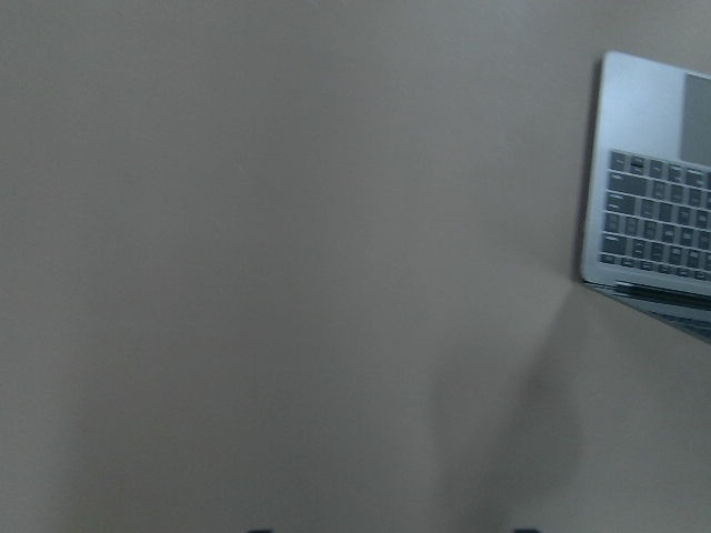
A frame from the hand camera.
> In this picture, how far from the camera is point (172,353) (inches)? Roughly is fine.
About 15 in from the camera.
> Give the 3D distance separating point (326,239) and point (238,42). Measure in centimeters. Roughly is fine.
I get 17 cm.
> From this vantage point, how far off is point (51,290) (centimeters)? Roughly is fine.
About 37 cm.
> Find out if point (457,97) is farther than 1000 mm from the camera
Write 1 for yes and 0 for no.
0
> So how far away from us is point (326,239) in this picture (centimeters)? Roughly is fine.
Estimated at 41 cm.
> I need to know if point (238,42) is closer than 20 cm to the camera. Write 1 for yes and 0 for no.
0
